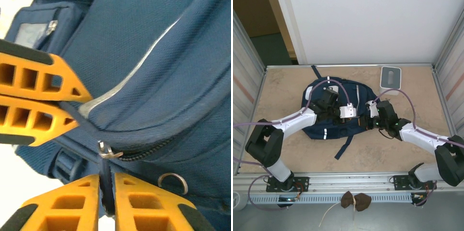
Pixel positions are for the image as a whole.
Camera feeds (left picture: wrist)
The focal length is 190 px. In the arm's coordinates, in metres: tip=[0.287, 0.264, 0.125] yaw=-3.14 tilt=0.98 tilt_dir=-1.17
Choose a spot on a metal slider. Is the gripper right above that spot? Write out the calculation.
Metal slider: pixel (108, 151)
Going straight down, the gripper lands at: (108, 182)
Error right in the image ≈ 0.005 m
Error up in the image ≈ 0.013 m
Image right, in the arm's axes = (cos(yaw), sin(yaw)) = (cos(-3.14), sin(-3.14)) = (-1.000, -0.002)
Image up, in the arm's axes = (-sin(yaw), cos(yaw)) = (0.002, -1.000)
Move = error right * image right + error up * image up = 0.005 * (-1.000, -0.002) + 0.013 * (0.002, -1.000) = (-0.005, -0.013) m
New position = tip + move = (0.287, 0.264) + (-0.005, -0.013) = (0.282, 0.251) m
Distance to move = sqrt((-0.005)^2 + (-0.013)^2) = 0.014 m
Lined up (within 0.02 m)? 0.014 < 0.02, so yes
